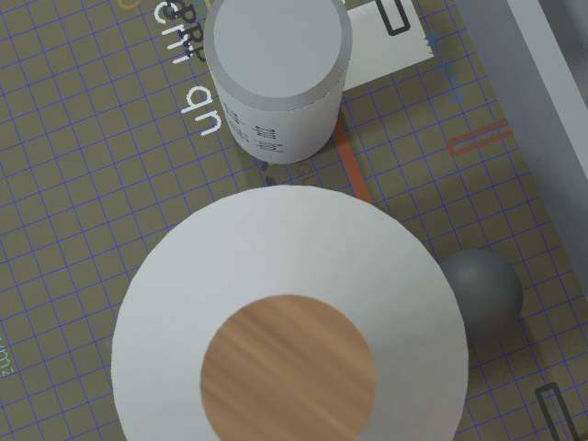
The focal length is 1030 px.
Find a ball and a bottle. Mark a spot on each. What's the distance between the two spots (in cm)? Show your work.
Ball: pixel (484, 293), depth ≈ 44.4 cm
Bottle: pixel (289, 339), depth ≈ 17.6 cm
Difference in the image plane ≈ 8.4 cm
Depth difference = 44.4 − 17.6 = 26.8 cm
Distance = √(difference in the image plane² + depth difference²) = √(8.4² + 26.8²) = 28.1 cm
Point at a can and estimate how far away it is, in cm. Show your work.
Position in the image: (279, 72)
Edge pixels: (214, 82), (344, 82)
Span in the image = 344 − 214 = 130 px
True span ≈ 4.7 cm
Distance = focal length × true span ÷ span in the image = 1030 × 4.7 ÷ 130 = 37.2 cm
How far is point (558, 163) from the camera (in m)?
0.446
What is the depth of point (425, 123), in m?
0.495
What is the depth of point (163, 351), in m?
0.223
